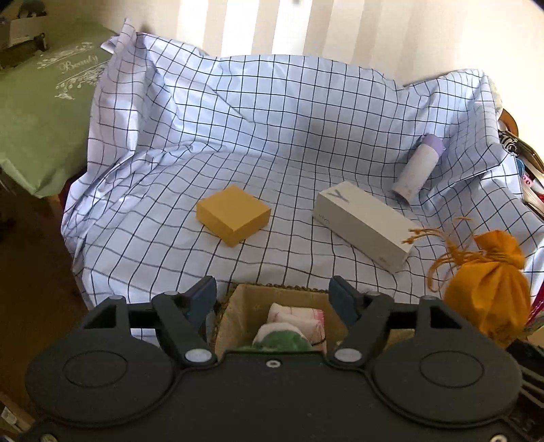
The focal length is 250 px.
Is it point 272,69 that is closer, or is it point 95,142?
point 95,142

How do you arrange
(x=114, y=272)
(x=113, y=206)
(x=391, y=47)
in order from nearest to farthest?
(x=114, y=272) < (x=113, y=206) < (x=391, y=47)

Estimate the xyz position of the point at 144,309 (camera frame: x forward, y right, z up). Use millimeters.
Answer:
(84, -50, -34)

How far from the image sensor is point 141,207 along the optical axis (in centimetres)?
37.9

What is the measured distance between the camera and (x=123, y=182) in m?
0.40

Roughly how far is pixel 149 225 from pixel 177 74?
0.37 m

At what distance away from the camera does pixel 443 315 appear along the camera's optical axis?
0.07m

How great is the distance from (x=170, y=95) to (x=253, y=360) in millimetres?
612

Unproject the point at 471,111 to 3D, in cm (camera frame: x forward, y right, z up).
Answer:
(47.7, 52.4, 29.5)

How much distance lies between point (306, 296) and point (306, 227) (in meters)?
0.14

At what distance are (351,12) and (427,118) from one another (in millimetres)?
324

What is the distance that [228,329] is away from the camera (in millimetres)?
248

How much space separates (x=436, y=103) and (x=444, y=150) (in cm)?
11.6

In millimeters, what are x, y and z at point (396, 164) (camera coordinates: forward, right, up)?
(575, 306, 144)

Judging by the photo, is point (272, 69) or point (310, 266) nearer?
point (310, 266)

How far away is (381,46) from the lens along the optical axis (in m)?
0.49

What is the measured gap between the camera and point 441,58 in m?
0.47

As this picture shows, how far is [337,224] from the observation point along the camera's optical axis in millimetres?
413

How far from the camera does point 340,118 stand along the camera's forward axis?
1.817 feet

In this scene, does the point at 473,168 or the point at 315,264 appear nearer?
the point at 315,264

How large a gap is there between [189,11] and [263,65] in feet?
0.87

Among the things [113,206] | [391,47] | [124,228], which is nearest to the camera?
[124,228]

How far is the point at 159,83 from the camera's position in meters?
0.48
